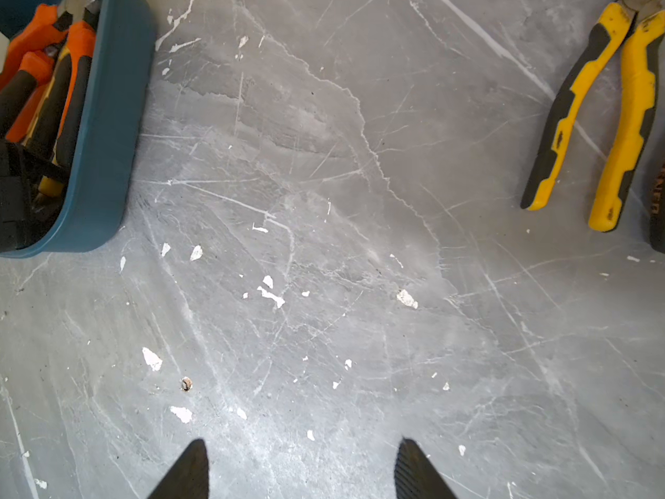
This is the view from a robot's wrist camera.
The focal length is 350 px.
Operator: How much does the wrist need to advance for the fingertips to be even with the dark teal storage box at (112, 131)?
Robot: 215 mm
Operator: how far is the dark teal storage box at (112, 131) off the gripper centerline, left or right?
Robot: Left 139 mm
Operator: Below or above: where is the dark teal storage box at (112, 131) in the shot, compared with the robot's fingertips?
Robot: Above
